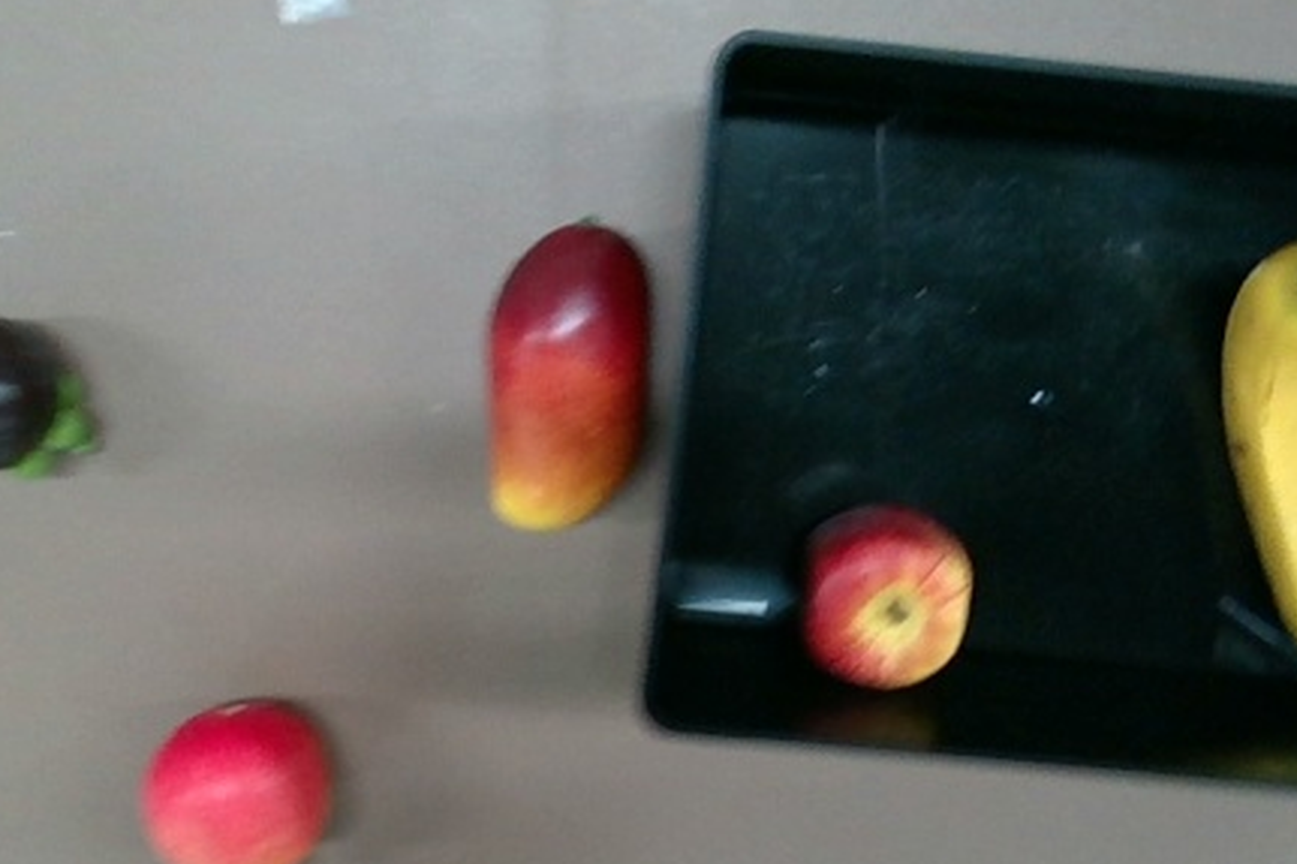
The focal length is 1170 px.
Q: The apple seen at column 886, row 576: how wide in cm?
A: From the image, the width of the apple seen at column 886, row 576 is estimated at 6.4 centimeters.
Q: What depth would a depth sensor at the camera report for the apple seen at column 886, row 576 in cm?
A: The estimated depth of the apple seen at column 886, row 576 from the camera is 45.1 centimeters.
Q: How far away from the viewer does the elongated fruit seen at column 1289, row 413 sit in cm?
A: The depth of the elongated fruit seen at column 1289, row 413 is 44.4 centimeters.
